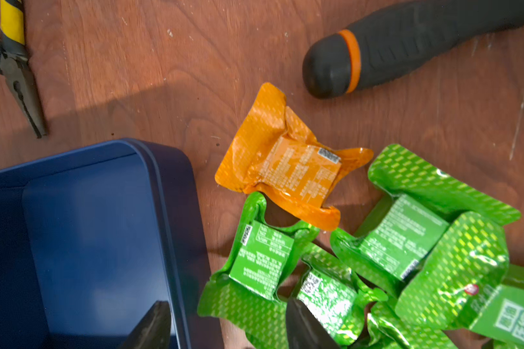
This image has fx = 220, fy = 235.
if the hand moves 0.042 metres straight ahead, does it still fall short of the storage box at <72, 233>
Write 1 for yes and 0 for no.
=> 1
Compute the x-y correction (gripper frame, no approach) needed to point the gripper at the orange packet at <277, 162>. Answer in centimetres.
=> Right 2.9 centimetres, up 4.0 centimetres.
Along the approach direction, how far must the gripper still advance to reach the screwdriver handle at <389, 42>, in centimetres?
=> ~7.2 centimetres.
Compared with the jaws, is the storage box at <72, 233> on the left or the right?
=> Left.
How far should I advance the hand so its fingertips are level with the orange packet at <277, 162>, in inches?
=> ~2.9 inches.
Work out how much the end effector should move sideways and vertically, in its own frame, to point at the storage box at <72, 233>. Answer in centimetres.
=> Left 15.3 centimetres, down 3.8 centimetres.
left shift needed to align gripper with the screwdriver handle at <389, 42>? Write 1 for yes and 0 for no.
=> 0
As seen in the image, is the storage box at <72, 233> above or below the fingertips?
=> Above.
